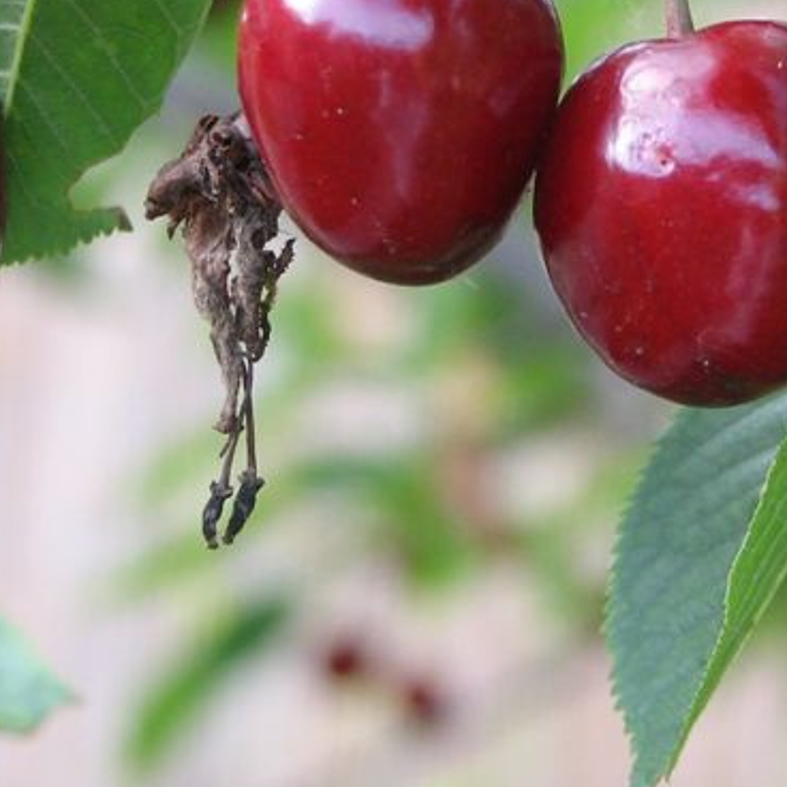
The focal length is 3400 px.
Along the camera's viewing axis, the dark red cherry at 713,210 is 21.1 centimeters out.
